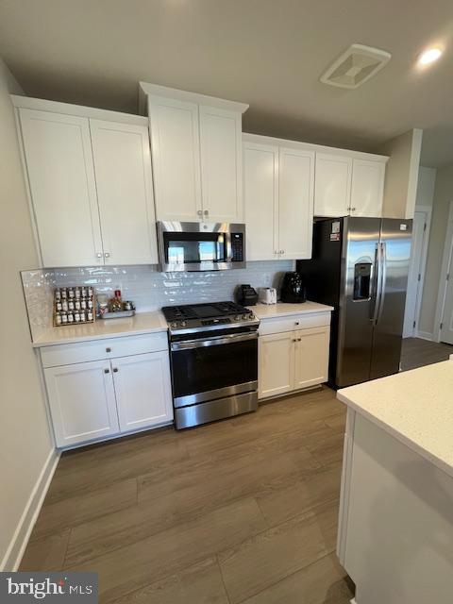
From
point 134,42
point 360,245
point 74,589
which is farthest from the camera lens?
point 360,245

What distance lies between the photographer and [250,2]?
126 cm

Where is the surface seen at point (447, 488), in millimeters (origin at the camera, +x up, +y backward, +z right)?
(-517, -700, 614)

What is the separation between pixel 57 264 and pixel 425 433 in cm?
233

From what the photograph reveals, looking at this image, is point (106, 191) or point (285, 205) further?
point (285, 205)

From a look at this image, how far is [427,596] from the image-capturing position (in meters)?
0.77

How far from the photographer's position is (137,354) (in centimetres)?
195

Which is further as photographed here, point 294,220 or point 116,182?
point 294,220

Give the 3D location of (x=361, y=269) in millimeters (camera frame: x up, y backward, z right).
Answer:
(323, -2508, 1345)

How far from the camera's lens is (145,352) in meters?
1.97

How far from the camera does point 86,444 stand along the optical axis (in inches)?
79.1

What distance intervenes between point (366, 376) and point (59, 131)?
139 inches

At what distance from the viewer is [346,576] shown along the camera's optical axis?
1184 millimetres

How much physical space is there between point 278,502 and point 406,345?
3574 millimetres

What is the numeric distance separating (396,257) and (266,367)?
1.81 m

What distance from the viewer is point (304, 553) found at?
128 centimetres

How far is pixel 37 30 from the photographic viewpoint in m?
1.41

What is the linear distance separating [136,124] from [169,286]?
138 centimetres

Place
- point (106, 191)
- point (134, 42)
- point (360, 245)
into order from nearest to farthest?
1. point (134, 42)
2. point (106, 191)
3. point (360, 245)

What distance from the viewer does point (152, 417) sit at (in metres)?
2.08

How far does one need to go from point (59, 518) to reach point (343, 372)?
8.33ft

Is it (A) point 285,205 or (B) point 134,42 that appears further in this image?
(A) point 285,205

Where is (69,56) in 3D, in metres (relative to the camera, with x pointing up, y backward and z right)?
(1.56, -1.60, -0.99)
